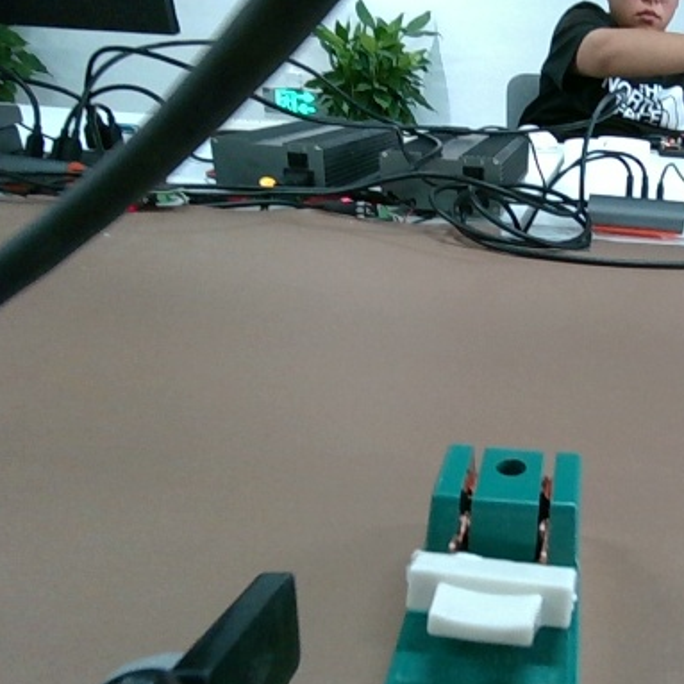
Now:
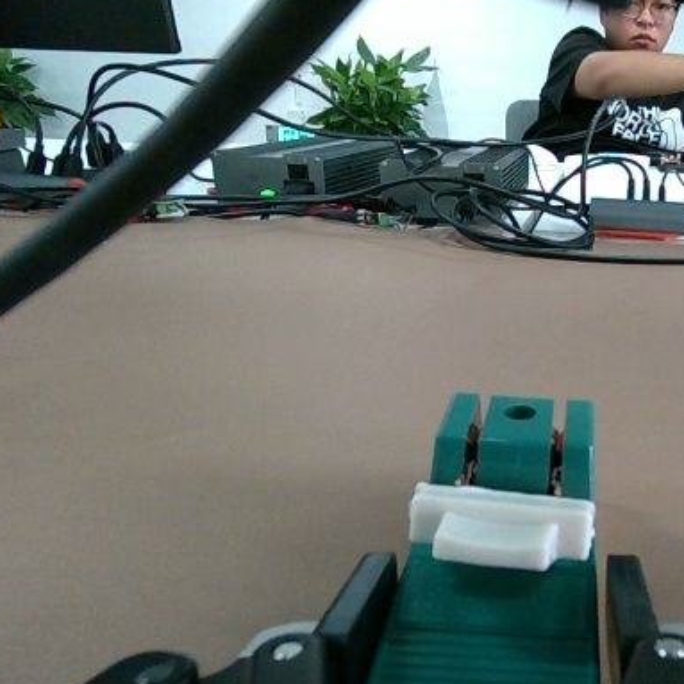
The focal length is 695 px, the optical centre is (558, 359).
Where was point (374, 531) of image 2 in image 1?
[373, 572]
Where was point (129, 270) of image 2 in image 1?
[130, 267]
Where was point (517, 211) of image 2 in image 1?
[515, 205]
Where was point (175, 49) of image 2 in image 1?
[173, 28]
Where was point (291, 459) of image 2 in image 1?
[294, 485]
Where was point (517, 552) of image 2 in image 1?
[504, 630]
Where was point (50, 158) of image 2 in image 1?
[50, 136]
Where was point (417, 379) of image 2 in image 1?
[414, 397]
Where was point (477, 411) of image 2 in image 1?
[471, 465]
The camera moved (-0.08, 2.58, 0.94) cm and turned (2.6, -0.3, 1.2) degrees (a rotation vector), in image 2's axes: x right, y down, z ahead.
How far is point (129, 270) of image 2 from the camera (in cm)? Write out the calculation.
Same point in image 1: (130, 267)
Lens distortion: small
With the camera's turn undone = (130, 267) rotated by (-2.6, 0.3, -1.2) degrees = (135, 308)
Parallax in y = 308 - 270 = 38 px
Pixels from centre = 308 - 359 = -51 px
Depth = (focal length * move down - pixels from centre * move ahead) / parallax = (695 * 2.58 - (-51) * 0.94) / 38 = (1793.1 - (-47.94)) / 38 = 1841.04 / 38 = 48.4 cm
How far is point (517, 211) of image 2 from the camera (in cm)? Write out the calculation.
Same point in image 1: (515, 205)
Lens distortion: small
With the camera's turn undone = (515, 205) rotated by (-2.6, 0.3, -1.2) degrees = (516, 239)
Parallax in y = 239 - 211 = 28 px
Pixels from centre = 239 - 359 = -120 px
Depth = (focal length * move down - pixels from centre * move ahead) / parallax = (695 * 2.58 - (-120) * 0.94) / 28 = (1793.1 - (-112.8)) / 28 = 1905.9 / 28 = 68.1 cm
